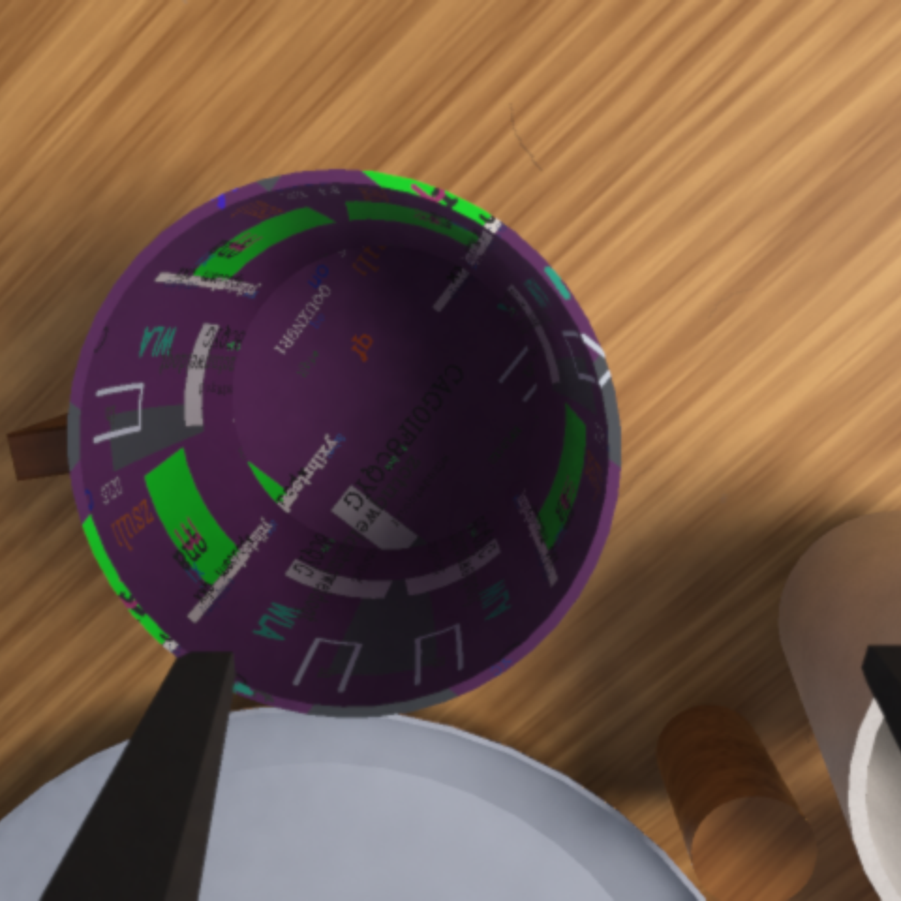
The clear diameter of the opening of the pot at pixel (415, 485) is 10 centimeters.
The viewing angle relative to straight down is 11 degrees.
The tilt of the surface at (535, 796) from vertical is 64 degrees.
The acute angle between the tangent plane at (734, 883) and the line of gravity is 90 degrees.
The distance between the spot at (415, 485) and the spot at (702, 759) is 10 centimeters.
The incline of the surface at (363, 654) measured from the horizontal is 85 degrees.
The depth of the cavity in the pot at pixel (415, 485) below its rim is 8 centimeters.
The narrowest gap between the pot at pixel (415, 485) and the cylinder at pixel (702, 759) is 7 centimeters.
